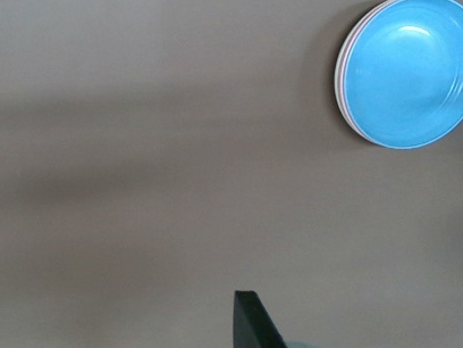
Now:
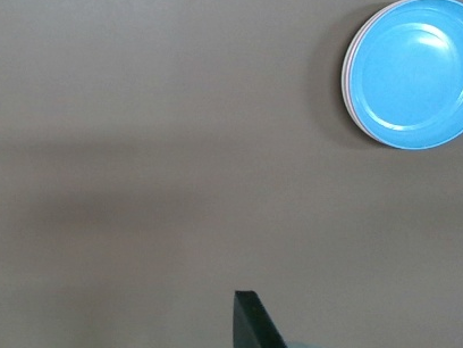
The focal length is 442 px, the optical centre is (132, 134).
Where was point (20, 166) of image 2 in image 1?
[7, 196]
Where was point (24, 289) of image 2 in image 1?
[20, 320]
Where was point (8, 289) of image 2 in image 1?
[3, 322]
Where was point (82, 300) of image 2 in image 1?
[81, 325]
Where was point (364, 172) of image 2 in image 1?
[358, 172]
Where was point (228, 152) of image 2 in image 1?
[223, 164]
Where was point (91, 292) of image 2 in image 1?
[90, 316]
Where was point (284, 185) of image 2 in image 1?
[280, 192]
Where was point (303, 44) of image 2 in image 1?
[294, 49]
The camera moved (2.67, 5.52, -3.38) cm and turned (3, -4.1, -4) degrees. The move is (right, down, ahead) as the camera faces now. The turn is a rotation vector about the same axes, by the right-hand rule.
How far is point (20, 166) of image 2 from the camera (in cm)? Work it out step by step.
Match in image 1: (7, 196)
Lens distortion: small
Without the rotation = (7, 196) rotated by (-3, 4.1, 4) degrees = (35, 211)
Parallax in y = 211 - 166 = 45 px
Pixels from centre = 211 - 134 = 77 px
Depth = (focal length · move down - pixels from centre · move ahead) / parallax = (442 · 5.52 - 77 · (-3.38)) / 45 = (2439.84 - (-260.26)) / 45 = 2700.1 / 45 = 60.0 cm
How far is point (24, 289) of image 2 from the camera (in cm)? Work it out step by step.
Match in image 1: (20, 320)
Lens distortion: small
Without the rotation = (20, 320) rotated by (-3, 4.1, 4) degrees = (37, 337)
Parallax in y = 337 - 289 = 48 px
Pixels from centre = 337 - 134 = 203 px
Depth = (focal length · move down - pixels from centre · move ahead) / parallax = (442 · 5.52 - 203 · (-3.38)) / 48 = (2439.84 - (-686.14)) / 48 = 3125.98 / 48 = 65.1 cm
